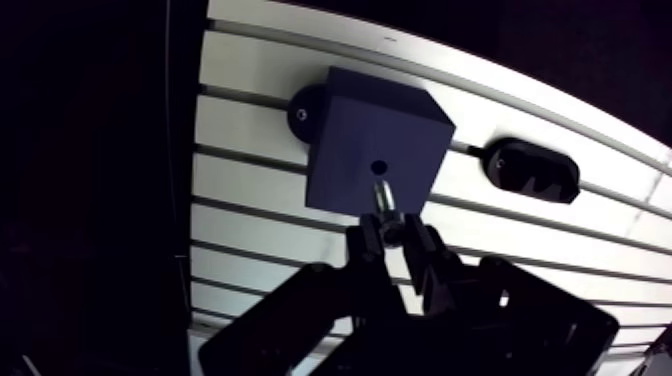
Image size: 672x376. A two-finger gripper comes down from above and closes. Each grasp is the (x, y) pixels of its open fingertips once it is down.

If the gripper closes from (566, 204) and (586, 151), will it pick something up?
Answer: No

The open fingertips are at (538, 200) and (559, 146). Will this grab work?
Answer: Yes

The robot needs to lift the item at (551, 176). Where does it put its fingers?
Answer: [[527, 198], [544, 143]]

